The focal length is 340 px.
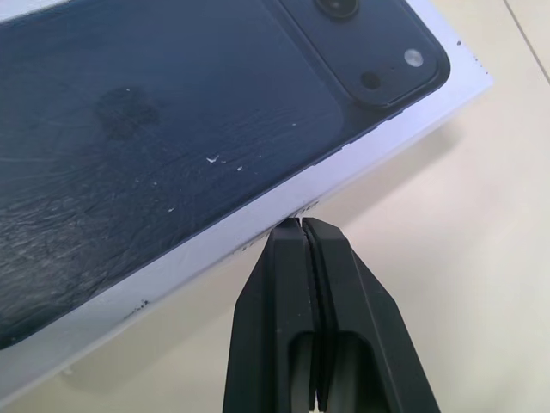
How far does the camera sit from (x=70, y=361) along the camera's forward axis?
7.6 centimetres

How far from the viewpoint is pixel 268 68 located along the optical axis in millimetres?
100

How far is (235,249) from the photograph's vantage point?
8.8cm

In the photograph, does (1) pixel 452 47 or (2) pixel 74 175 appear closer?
(2) pixel 74 175

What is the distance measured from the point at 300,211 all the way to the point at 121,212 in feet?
0.153

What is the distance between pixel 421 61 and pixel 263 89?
0.056 m

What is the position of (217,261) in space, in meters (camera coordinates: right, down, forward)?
(-0.013, 0.014, 0.086)

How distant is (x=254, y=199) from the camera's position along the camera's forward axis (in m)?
0.091

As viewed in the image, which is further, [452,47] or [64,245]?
[452,47]

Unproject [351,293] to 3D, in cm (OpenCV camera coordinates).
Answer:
(1.6, 1.7, 6.5)

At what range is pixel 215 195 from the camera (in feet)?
0.293

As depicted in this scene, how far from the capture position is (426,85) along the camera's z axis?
0.110m

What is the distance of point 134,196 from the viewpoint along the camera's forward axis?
8.5 cm

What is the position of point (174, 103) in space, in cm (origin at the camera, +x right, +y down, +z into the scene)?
(-2.6, -2.8, 9.3)

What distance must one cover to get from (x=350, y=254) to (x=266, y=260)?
0.018 m

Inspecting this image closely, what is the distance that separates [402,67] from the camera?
11.0 cm

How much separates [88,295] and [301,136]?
0.068 metres

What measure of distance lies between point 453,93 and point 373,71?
0.029m

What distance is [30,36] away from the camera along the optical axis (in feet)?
0.303
